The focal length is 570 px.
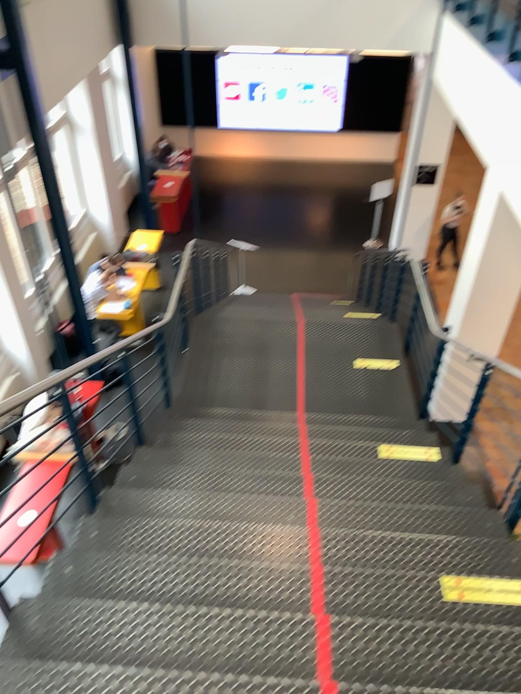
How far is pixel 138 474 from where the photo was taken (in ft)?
11.5

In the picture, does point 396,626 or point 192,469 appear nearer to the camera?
point 396,626

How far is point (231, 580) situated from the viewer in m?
2.39

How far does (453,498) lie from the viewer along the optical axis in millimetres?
3234

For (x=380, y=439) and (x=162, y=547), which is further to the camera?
(x=380, y=439)

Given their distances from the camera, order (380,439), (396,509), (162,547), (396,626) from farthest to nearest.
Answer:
(380,439) > (396,509) > (162,547) > (396,626)

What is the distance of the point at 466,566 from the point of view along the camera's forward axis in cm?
253

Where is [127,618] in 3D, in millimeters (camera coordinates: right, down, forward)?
(-482, 1019, 2088)

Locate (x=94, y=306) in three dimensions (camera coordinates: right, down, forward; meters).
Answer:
(-0.84, -0.17, 2.93)

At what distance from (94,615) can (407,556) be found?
4.54ft

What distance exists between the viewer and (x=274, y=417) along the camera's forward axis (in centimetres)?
470

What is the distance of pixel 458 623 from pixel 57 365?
7.20 ft

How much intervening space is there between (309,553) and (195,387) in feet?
10.3

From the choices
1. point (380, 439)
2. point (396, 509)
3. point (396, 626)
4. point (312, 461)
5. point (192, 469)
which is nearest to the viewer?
point (396, 626)

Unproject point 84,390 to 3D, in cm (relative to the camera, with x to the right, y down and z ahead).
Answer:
(-94, 27, 308)

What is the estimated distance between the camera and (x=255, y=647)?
6.57ft

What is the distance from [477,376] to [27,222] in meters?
2.56

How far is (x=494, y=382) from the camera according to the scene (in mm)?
3168

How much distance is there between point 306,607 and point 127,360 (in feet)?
7.38

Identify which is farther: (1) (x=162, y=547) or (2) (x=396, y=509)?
(2) (x=396, y=509)

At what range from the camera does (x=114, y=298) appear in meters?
2.97

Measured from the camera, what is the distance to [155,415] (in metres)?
4.64

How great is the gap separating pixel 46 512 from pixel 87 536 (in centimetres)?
28
